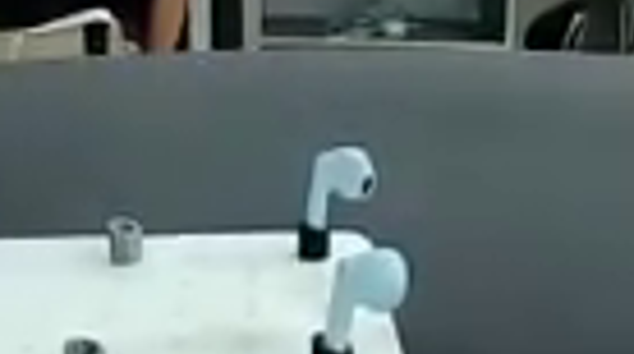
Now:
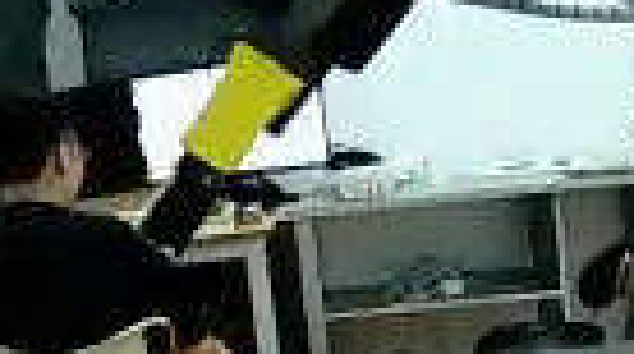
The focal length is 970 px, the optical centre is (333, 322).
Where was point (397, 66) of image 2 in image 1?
out of view
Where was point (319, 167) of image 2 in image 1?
out of view
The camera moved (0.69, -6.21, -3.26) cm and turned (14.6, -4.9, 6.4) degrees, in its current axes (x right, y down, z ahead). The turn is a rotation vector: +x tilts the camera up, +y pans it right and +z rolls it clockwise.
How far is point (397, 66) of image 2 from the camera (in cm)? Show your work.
In image 1: out of view, so can't triangulate
Depth ≈ 278.0 cm
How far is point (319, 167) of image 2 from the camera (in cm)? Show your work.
In image 1: out of view, so can't triangulate
Depth ≈ 255.4 cm
